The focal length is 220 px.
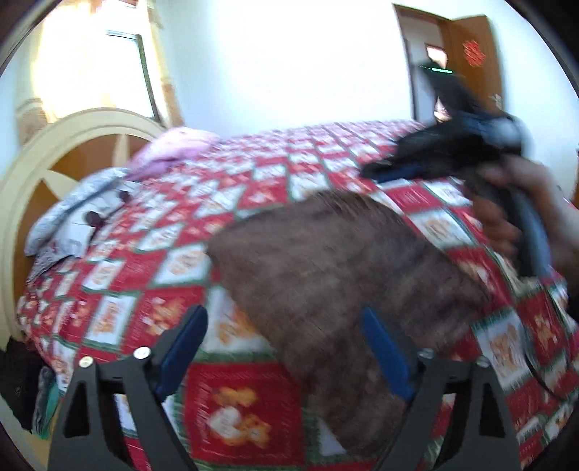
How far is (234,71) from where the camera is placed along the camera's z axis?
5.278 ft

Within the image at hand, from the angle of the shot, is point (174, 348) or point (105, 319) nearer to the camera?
point (174, 348)

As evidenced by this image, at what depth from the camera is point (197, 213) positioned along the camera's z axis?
43.0 cm

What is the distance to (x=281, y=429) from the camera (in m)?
0.11

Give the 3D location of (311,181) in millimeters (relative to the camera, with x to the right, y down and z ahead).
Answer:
(65, -149, 489)

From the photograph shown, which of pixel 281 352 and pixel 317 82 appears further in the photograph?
pixel 317 82

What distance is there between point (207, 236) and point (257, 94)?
6.726 feet

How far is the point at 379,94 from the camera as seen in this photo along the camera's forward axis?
1757 mm

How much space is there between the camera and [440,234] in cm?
25.5

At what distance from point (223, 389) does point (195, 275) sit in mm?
151

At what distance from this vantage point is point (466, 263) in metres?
0.20

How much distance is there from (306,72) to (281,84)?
28.5cm

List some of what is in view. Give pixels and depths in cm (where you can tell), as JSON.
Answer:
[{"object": "headboard", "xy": [72, 130]}, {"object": "brown garment", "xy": [336, 275], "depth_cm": 20.7}, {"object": "grey-white garment", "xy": [72, 214]}, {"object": "red patchwork bedspread", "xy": [152, 232], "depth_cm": 39.2}]

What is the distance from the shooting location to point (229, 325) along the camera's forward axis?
192 mm

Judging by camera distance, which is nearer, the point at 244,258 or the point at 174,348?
the point at 174,348

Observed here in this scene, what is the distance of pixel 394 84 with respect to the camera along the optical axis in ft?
5.50

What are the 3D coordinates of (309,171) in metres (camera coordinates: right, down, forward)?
(0.068, -0.198, 0.559)

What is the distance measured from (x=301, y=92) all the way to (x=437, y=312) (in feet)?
7.39
